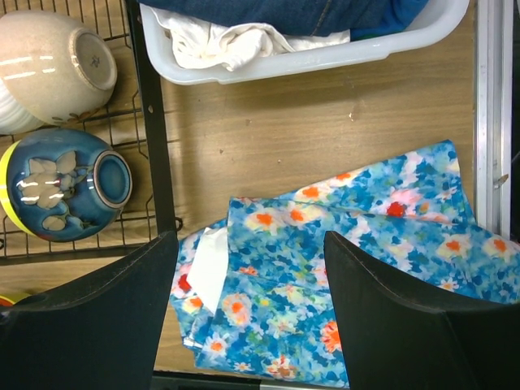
Q1. distance left right from fingers to the dish rack located at (132, 127), in centimetres? Reply in plain English.
A1. For the dish rack located at (132, 127): 15.5 cm to the left.

Q2. Determine the axial distance between the fingertips and the flowery blue cloth located at (401, 207). Give it in centimetres. Tell me briefly.
A2. About 13.4 cm along the axis.

Q3. How much reach is still needed along the approach axis to get level with the blue bowl located at (66, 184), in centimetres? Answer in a sentence.
A3. It's 11.7 cm.

Q4. Which way, and how far, should the hand shift sideways to be centered on the flowery blue cloth located at (401, 207), in centimetres? Tell me briefly.
A4. Something like 16.0 cm to the right.

Q5. If I'm looking through this camera, how far away is the dish rack located at (132, 127), in centimetres? Tell me briefly.
A5. Looks like 40.0 cm.

